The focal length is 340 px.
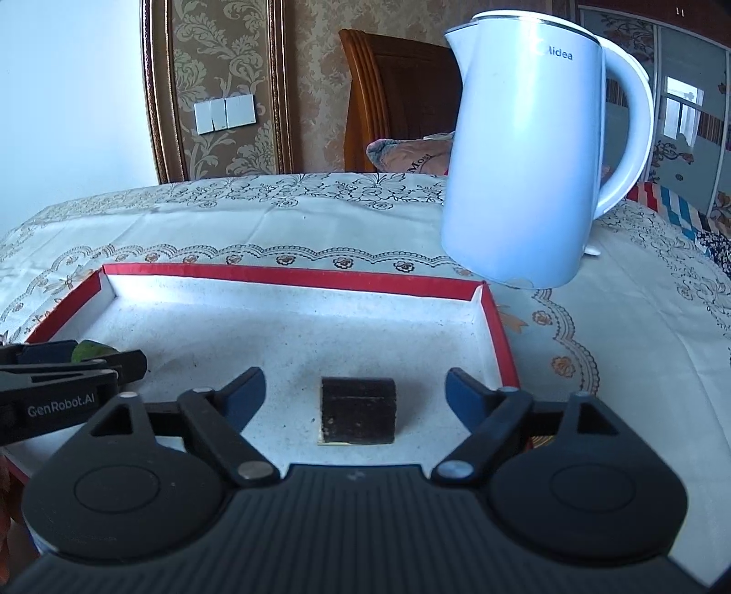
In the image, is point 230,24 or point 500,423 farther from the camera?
point 230,24

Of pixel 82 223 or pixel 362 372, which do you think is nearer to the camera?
pixel 362 372

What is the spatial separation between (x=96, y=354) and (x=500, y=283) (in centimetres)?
31.0

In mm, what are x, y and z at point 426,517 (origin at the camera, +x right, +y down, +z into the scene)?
(11, 36, 44)

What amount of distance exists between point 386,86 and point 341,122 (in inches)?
8.22

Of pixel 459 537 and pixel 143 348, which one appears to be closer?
pixel 459 537

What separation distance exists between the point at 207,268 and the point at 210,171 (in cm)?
77.1

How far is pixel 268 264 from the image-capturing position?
306mm

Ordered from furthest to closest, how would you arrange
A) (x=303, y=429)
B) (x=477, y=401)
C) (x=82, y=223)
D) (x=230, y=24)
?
(x=230, y=24) > (x=82, y=223) > (x=303, y=429) > (x=477, y=401)

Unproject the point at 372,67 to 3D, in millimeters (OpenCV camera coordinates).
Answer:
(61, -740, 970)

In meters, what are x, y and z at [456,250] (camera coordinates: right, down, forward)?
(0.095, -0.035, 0.306)

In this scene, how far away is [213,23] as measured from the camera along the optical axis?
65.4cm

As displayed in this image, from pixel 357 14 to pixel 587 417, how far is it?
1.329m

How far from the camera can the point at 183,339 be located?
220 millimetres

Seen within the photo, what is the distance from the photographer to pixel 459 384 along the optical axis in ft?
0.380

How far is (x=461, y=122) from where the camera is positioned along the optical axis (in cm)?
26.7

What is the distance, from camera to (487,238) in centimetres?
27.5

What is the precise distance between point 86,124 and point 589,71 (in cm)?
105.4

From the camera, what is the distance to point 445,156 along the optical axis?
0.954m

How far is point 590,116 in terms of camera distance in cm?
19.9

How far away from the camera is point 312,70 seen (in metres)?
0.952

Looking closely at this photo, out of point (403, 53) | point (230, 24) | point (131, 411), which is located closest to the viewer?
point (131, 411)

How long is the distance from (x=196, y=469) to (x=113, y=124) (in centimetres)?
98.8
